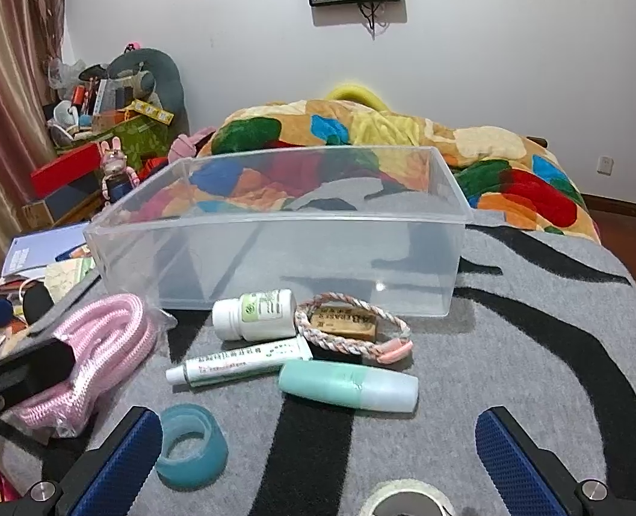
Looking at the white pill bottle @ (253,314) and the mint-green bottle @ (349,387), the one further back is the white pill bottle.
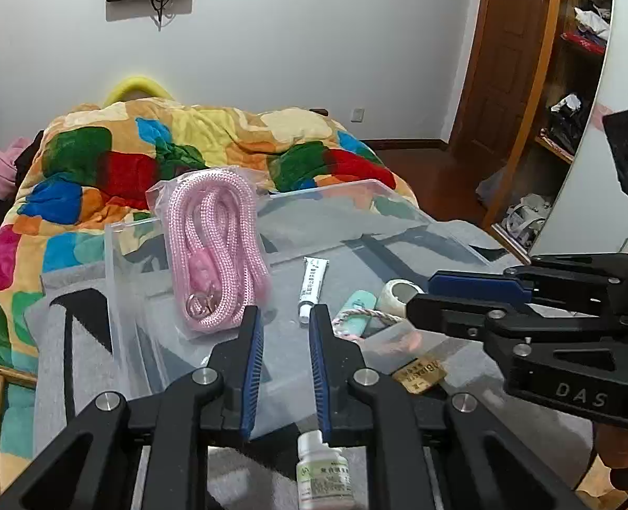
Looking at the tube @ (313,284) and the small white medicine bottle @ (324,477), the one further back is the tube.
